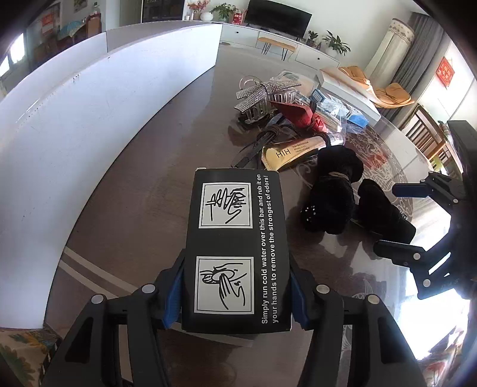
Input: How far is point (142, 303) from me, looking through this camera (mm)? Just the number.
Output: 63
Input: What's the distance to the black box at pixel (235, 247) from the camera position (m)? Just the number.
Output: 0.100
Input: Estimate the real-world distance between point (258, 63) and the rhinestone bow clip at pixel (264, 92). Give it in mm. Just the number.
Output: 287
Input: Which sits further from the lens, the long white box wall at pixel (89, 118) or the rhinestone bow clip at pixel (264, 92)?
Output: rhinestone bow clip
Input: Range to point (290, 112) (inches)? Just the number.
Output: 6.7
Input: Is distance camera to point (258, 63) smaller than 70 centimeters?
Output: yes
